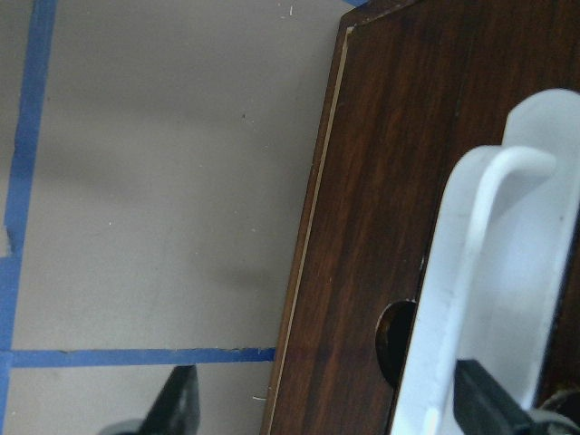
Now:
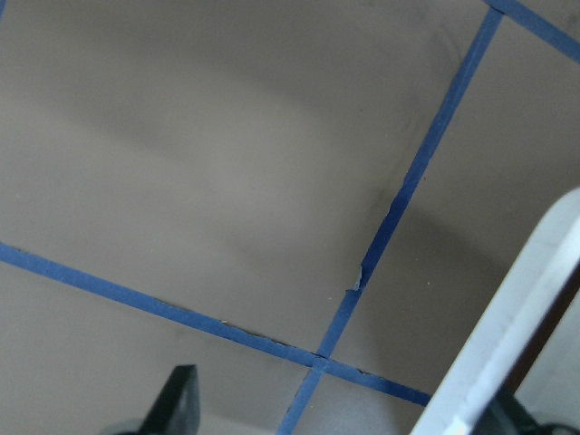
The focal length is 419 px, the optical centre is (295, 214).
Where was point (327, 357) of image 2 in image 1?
[8, 348]
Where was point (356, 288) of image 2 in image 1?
[11, 253]
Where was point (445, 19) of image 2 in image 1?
out of view
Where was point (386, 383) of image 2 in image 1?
[105, 355]
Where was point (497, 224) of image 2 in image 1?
[173, 135]
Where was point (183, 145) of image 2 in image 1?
out of view
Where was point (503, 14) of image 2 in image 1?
out of view
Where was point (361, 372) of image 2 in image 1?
[64, 352]
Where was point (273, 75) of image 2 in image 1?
out of view
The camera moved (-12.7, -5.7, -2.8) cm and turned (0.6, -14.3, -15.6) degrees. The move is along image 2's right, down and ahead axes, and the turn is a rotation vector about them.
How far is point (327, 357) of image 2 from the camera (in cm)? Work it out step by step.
In image 1: (8, 348)
Lens distortion: small
Corrected for the turn = (8, 348) rotated by (-0.6, 14.3, 15.6) degrees = (119, 276)
Parallax in x = 119 − 327 = -208 px
Pixels from centre = 119 − 295 = -176 px
Depth = (focal length × move right − pixels from centre × move ahead) ÷ parallax = (419 × (-12.7) − (-176) × (-2.8)) ÷ (-208) = (-5321.3 − 492.8) ÷ (-208) = -5814.1 ÷ (-208) = 28.0 cm
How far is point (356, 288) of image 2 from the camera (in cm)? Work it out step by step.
In image 1: (11, 253)
Lens distortion: small
Corrected for the turn = (11, 253) rotated by (-0.6, 14.3, 15.6) degrees = (142, 197)
Parallax in x = 142 − 356 = -214 px
Pixels from centre = 142 − 295 = -153 px
Depth = (focal length × move right − pixels from centre × move ahead) ÷ parallax = (419 × (-12.7) − (-153) × (-2.8)) ÷ (-214) = (-5321.3 − 428.4) ÷ (-214) = -5749.7 ÷ (-214) = 26.9 cm
